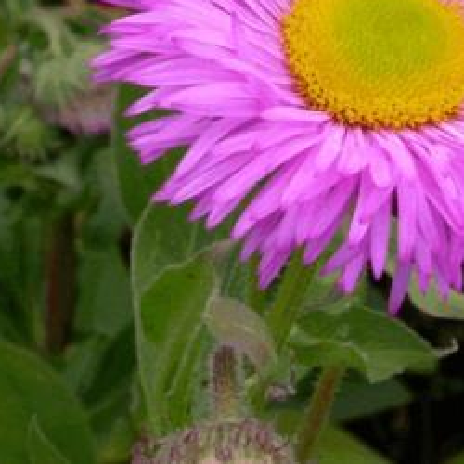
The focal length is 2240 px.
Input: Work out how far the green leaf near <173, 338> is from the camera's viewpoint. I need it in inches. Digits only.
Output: 7.2
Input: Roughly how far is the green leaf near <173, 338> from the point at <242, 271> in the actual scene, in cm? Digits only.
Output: 1.2
